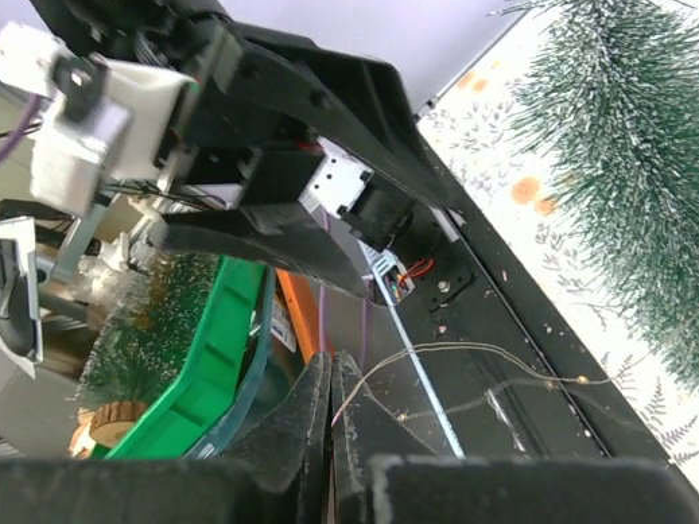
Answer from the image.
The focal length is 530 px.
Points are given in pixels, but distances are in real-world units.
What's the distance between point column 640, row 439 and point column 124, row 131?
0.461 m.
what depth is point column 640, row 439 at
0.448 m.
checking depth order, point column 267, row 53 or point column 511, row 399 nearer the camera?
Point column 267, row 53.
